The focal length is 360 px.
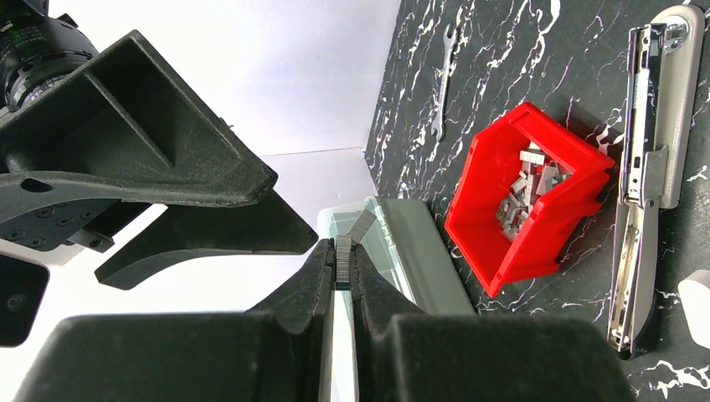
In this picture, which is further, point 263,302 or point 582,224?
point 582,224

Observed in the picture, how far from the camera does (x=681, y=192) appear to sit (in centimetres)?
28.2

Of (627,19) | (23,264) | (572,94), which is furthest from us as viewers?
(572,94)

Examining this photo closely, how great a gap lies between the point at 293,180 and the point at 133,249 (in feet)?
2.556

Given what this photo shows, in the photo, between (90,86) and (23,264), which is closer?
(90,86)

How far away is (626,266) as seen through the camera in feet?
1.017

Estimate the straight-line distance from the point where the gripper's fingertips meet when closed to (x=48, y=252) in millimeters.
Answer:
152

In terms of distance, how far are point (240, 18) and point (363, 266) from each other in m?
0.742

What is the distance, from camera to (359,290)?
9.1 cm

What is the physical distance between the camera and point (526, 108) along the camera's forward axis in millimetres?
382

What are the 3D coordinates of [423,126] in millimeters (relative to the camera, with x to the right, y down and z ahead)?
(142, -147, 684)

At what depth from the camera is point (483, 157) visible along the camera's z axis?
1.364 feet

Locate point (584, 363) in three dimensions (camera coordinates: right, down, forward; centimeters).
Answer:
(2.0, 1.4, 3.1)

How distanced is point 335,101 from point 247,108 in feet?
0.715

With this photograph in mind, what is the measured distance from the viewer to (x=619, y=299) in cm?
31.7

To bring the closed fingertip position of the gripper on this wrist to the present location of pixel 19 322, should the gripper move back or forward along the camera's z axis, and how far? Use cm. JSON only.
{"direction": "forward", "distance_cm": 3.1}

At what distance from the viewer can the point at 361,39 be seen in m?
0.798

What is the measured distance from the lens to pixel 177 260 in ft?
0.657

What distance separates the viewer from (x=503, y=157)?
1.384 ft

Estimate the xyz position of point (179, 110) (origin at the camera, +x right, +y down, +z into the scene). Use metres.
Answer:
(-0.062, -0.034, 0.132)

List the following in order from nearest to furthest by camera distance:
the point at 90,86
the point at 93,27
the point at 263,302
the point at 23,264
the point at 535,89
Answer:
the point at 263,302 → the point at 90,86 → the point at 23,264 → the point at 535,89 → the point at 93,27

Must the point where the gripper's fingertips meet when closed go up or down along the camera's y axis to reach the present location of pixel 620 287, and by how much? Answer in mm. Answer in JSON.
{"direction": "down", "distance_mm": 55}

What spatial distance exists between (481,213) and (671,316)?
0.221 m

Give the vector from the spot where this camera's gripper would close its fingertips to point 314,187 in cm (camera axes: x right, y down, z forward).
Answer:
(-8.8, -6.4, 81.7)

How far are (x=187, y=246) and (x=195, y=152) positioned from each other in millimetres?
78

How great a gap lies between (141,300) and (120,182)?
0.735 m

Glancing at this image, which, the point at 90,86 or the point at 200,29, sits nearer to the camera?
the point at 90,86
